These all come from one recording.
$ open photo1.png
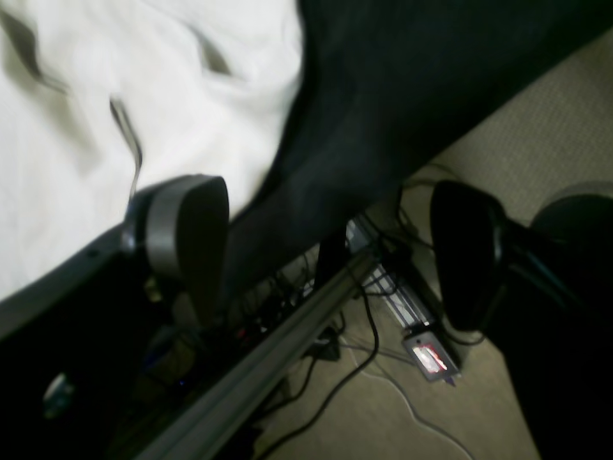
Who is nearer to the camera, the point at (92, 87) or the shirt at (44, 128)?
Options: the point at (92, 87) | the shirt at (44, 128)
the point at (92, 87)
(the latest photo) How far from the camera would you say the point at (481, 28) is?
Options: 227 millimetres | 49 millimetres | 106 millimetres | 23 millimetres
106 millimetres
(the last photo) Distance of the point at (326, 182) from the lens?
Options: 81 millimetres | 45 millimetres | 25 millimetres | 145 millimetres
145 millimetres
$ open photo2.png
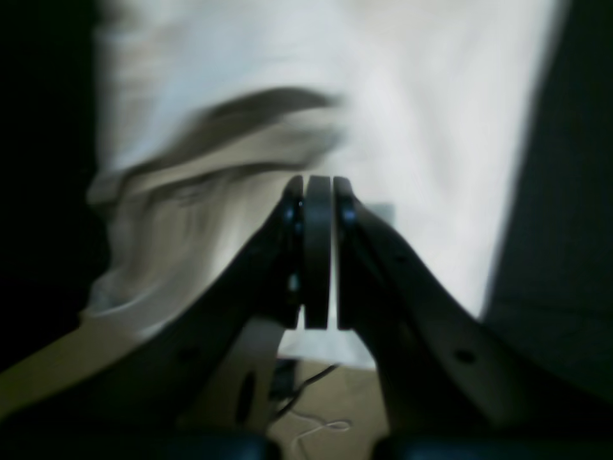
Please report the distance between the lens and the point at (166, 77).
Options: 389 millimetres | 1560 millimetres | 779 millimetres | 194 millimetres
194 millimetres
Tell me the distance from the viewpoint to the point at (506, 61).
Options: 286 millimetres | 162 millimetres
162 millimetres
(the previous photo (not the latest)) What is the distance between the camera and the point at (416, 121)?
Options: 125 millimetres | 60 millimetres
125 millimetres
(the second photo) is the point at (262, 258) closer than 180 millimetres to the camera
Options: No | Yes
Yes
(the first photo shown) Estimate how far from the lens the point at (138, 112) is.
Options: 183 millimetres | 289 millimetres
183 millimetres
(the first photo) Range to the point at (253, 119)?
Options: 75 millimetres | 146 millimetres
146 millimetres
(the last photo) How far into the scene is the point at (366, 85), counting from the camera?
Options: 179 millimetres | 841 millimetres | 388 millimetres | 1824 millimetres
179 millimetres
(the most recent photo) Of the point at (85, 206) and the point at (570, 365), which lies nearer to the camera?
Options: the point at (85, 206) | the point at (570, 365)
the point at (570, 365)
